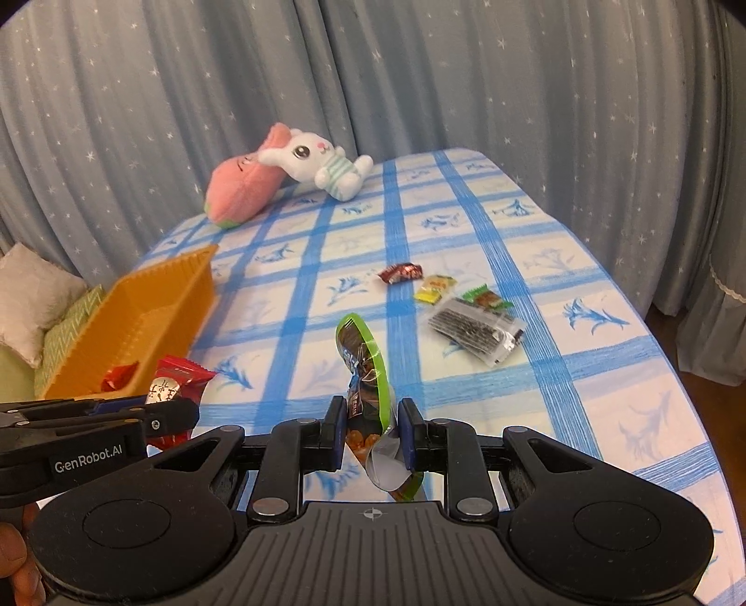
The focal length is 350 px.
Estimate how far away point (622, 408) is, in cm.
20.3
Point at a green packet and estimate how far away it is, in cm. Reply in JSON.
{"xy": [487, 298], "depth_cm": 30.9}
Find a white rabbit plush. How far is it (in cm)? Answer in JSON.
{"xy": [321, 163], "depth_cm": 56.0}
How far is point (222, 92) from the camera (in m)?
0.682
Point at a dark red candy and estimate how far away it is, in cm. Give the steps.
Pixel: (400, 272)
Endpoints: (379, 277), (422, 268)
Size in pixels = sqrt((422 - 379)**2 + (277 - 268)**2) = 44 px
Actual size ~ 4.9 cm
Depth = focal length * actual size / size in pixels = 350 * 4.9 / 44 = 39.0 cm
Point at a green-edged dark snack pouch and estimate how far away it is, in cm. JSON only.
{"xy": [368, 368], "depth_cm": 15.1}
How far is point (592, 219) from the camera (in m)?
0.942
